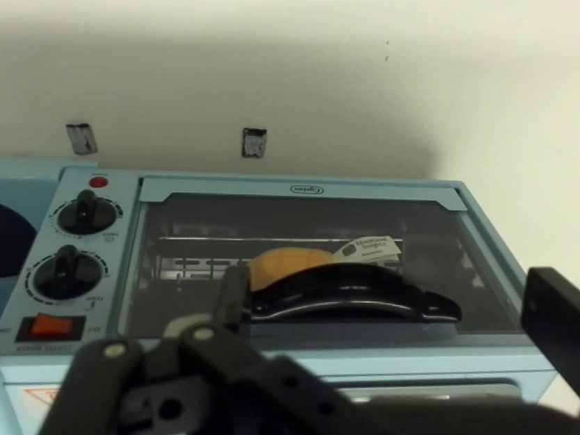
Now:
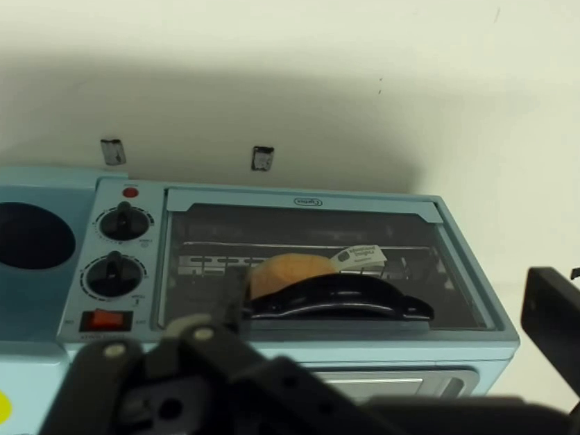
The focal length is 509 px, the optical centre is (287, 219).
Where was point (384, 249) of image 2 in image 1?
[397, 241]
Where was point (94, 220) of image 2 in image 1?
[52, 212]
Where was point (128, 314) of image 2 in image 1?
[80, 320]
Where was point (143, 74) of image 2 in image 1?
[111, 44]
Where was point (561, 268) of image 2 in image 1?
out of view
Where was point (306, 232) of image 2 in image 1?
[304, 224]
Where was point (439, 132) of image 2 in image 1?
[458, 107]
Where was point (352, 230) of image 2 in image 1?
[360, 221]
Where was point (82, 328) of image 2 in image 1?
[20, 338]
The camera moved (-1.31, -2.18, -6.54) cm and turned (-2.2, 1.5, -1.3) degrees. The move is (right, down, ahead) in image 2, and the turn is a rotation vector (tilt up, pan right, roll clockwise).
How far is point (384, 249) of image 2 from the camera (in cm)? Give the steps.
Match in image 1: (397, 241)
Lens distortion: small
Without the rotation = (397, 241) rotated by (2.2, -1.5, 1.3) degrees = (383, 224)
Shift in y = 224 - 249 = -25 px
Pixels from centre = 224 - 219 = 5 px
Depth = (focal length * move down - pixels from centre * move ahead) / shift = (509 * (-2.18) - 5 * (-6.54)) / (-25) = (-1109.62 - (-32.7)) / (-25) = -1076.92 / (-25) = 43.1 cm
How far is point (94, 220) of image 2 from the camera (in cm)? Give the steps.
Match in image 1: (52, 212)
Lens distortion: small
Without the rotation = (52, 212) rotated by (2.2, -1.5, 1.3) degrees = (36, 187)
Shift in x = 36 - 94 = -58 px
Pixels from centre = 36 - 287 = -251 px
Depth = (focal length * move right - pixels from centre * move ahead) / shift = (509 * (-1.31) - (-251) * (-6.54)) / (-58) = (-666.79 - 1641.54) / (-58) = -2308.33 / (-58) = 39.8 cm
